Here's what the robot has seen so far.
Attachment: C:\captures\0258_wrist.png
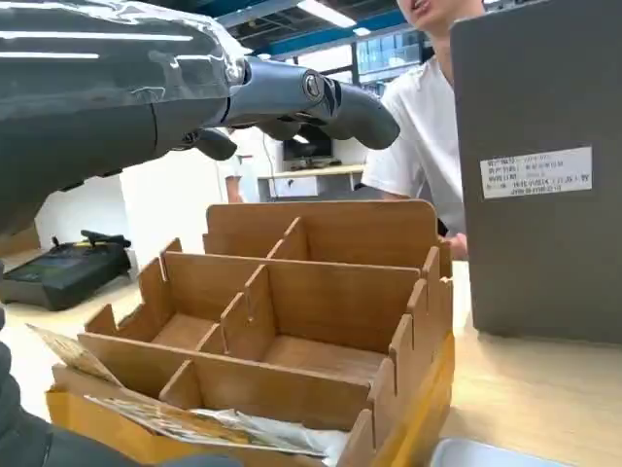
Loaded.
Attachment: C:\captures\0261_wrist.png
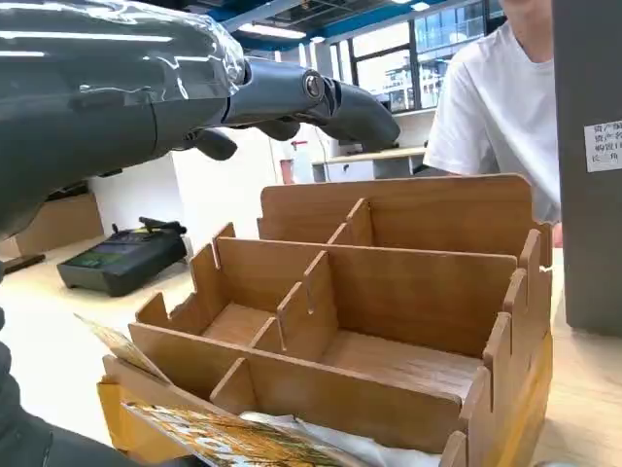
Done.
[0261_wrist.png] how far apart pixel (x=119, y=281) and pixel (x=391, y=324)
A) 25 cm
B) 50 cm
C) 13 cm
B
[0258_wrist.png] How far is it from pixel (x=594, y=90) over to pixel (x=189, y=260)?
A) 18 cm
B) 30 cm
B
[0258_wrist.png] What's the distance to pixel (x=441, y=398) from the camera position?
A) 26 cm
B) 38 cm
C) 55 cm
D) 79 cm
A
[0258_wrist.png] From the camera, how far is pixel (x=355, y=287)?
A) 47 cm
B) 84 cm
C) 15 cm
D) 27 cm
D
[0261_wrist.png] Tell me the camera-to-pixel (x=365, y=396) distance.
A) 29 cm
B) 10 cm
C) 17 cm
C
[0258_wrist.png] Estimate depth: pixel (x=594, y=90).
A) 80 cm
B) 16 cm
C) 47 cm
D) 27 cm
D
